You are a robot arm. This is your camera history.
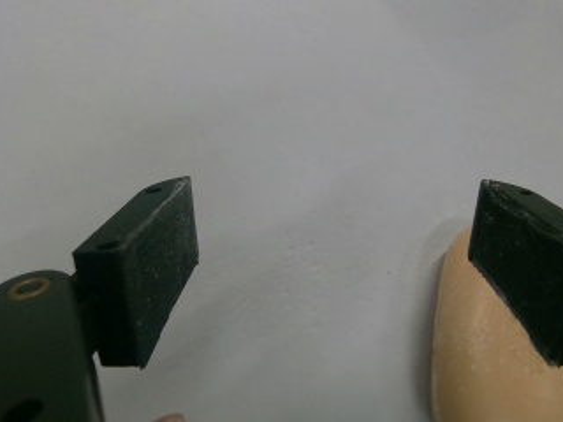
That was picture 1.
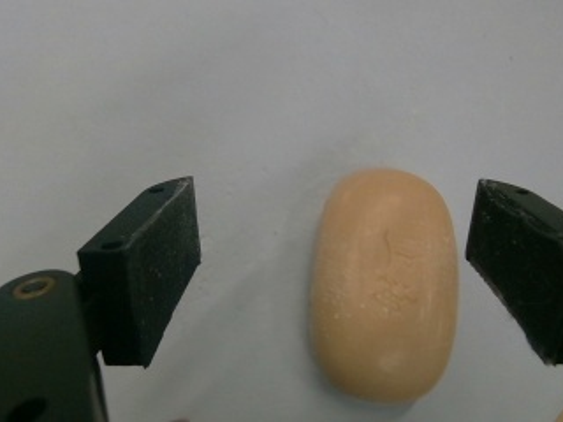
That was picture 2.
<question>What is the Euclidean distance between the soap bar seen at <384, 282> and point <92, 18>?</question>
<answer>0.189 meters</answer>
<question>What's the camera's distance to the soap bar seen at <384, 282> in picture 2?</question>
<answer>0.139 meters</answer>
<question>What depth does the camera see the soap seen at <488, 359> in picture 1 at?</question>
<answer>0.125 meters</answer>
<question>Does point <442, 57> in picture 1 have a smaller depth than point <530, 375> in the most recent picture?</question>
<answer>nope</answer>
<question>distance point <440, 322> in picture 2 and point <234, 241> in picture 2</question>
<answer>0.089 meters</answer>
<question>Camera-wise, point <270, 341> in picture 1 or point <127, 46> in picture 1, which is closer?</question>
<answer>point <270, 341> in picture 1</answer>
